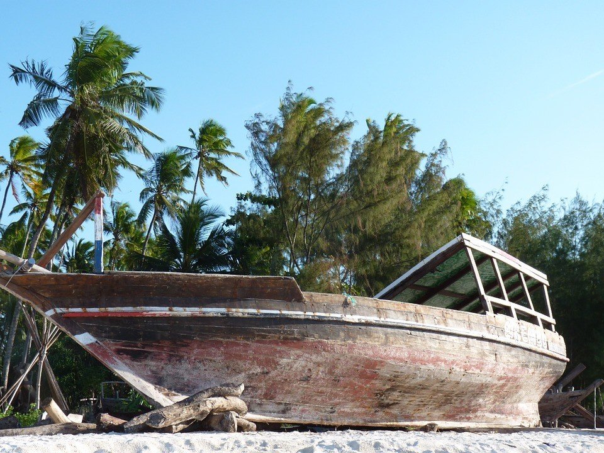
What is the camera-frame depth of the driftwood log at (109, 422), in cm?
634.0
